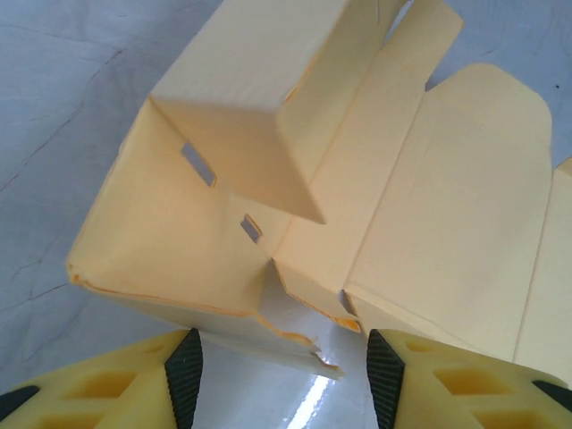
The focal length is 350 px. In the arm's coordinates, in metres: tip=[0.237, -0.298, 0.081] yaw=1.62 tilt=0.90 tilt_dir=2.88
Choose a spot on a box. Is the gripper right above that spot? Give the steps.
Box: pixel (267, 180)
Going straight down, the gripper lands at: (230, 353)
Offset right in the picture ~ -0.009 m (measured parallel to the ground, though from here the point appears right of the landing spot)
Offset up in the picture ~ 0.043 m
Picture right, in the arm's axes = (cos(yaw), sin(yaw)) = (cos(1.62), sin(1.62)) = (-0.049, 0.999)
Picture up, in the arm's axes = (-sin(yaw), cos(yaw)) = (-0.999, -0.049)
Move = offset right * picture right + offset up * picture up = -0.009 * (-0.049, 0.999) + 0.043 * (-0.999, -0.049) = (-0.043, -0.011) m
Target = tip + move = (0.237, -0.298) + (-0.043, -0.011) = (0.194, -0.309) m
Length of the move = sqrt((-0.043)**2 + (-0.011)**2) = 0.044 m
Lined up (within 0.02 m)? 0.044 >= 0.02, so no
